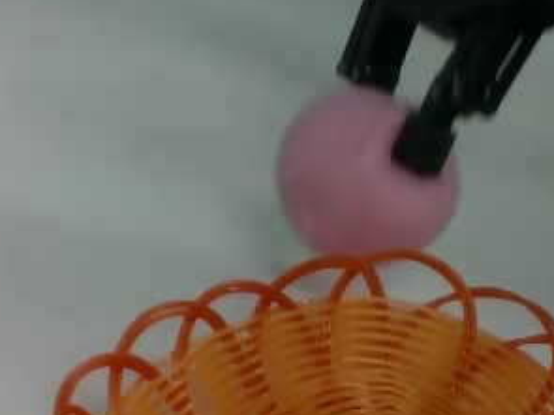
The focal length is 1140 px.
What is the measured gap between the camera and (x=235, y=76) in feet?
1.966

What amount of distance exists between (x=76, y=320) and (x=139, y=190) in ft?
0.328

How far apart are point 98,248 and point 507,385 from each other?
0.530 feet

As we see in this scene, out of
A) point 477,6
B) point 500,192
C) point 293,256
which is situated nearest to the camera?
point 477,6

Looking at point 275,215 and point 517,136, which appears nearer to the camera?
point 275,215

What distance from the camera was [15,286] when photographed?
39.3cm

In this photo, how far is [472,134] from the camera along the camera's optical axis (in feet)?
1.868

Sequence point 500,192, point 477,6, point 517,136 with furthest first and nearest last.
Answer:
point 517,136
point 500,192
point 477,6

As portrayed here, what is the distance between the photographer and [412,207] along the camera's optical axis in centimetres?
38.6

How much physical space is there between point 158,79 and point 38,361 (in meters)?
0.251

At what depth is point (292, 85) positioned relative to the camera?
59.9cm

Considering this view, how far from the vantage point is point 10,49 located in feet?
1.938

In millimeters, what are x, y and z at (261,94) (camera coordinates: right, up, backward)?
(-8, 57, -580)

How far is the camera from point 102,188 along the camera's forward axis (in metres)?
0.466

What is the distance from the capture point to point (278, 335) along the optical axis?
32.9cm

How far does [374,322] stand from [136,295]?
0.093 metres

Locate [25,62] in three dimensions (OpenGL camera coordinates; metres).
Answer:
(-0.127, 0.073, -0.577)

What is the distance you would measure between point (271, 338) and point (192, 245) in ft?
0.373

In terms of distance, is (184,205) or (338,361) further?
(184,205)

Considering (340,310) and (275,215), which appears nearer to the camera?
(340,310)

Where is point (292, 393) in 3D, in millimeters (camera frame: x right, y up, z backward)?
(4, -53, -327)

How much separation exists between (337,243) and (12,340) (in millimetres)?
112

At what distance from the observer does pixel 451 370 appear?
346 mm
